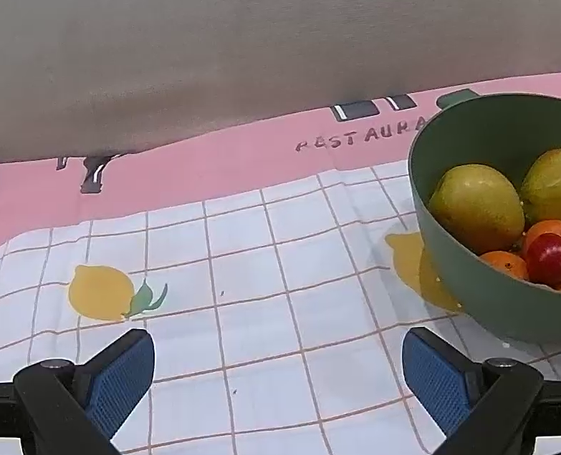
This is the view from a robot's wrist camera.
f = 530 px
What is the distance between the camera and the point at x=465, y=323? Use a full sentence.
In this image, the depth of the point at x=465, y=323 is roughly 32.2 centimetres.

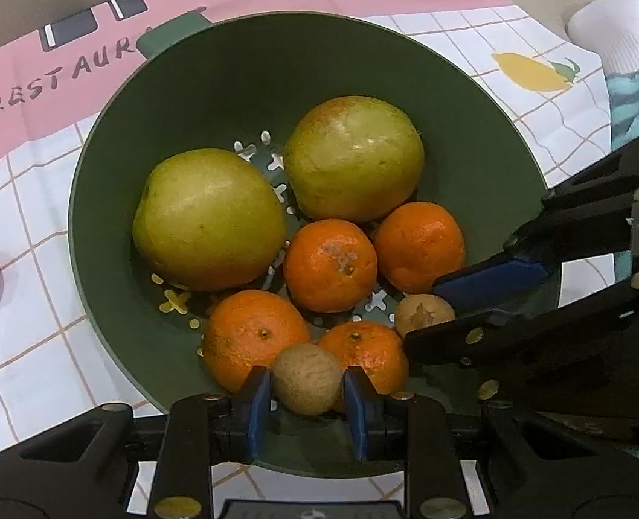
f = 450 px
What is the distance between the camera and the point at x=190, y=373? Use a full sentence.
In this image, the depth of the point at x=190, y=373 is roughly 17.2 centimetres.

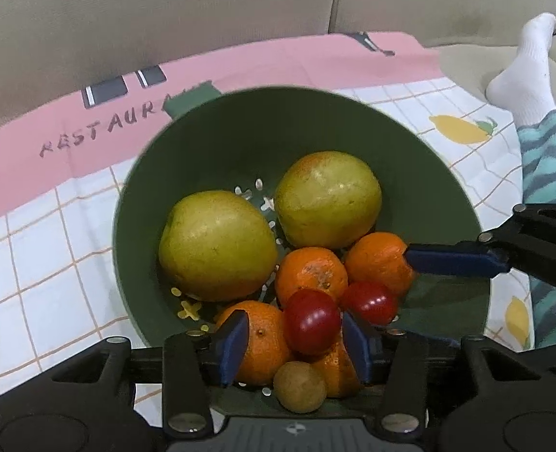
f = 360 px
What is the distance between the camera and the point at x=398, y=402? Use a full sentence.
In this image, the depth of the point at x=398, y=402 is roughly 6.5 centimetres.

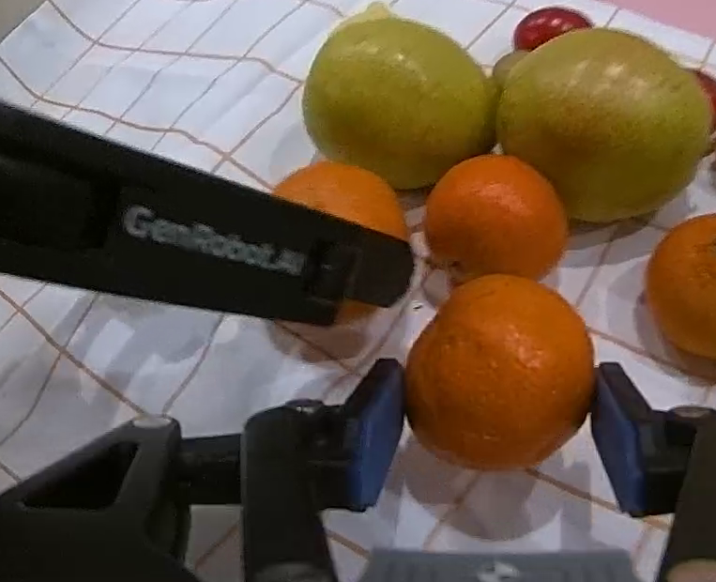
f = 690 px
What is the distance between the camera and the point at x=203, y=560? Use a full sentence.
In this image, the depth of the point at x=203, y=560 is roughly 17.5 centimetres.

